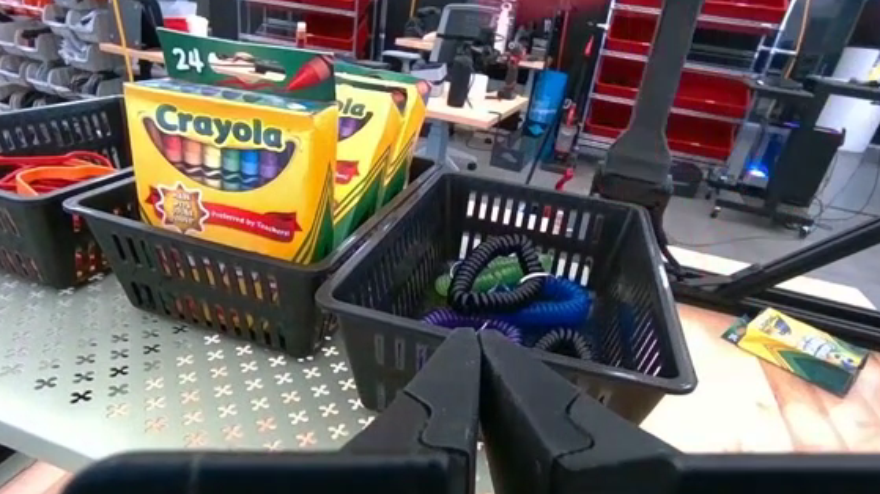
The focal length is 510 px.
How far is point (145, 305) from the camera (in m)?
0.218
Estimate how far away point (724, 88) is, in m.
3.467
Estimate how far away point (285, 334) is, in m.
0.201
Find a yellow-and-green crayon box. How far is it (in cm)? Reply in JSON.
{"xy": [230, 121], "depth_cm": 17.9}
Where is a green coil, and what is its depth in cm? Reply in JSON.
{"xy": [502, 272], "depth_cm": 25.3}
